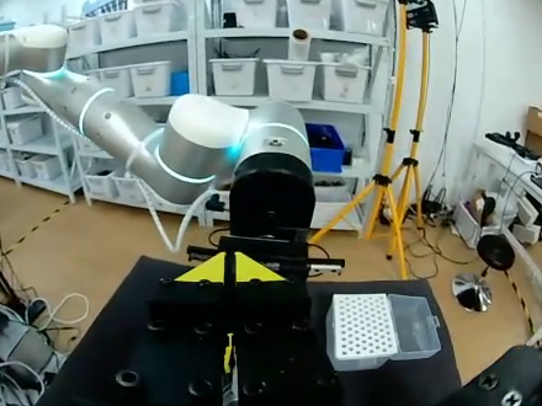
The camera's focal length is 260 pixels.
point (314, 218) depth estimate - 1.82 m
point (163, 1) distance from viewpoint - 1.17 m
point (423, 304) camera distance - 0.43 m
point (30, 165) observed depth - 1.93 m
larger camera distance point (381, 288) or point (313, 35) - point (313, 35)
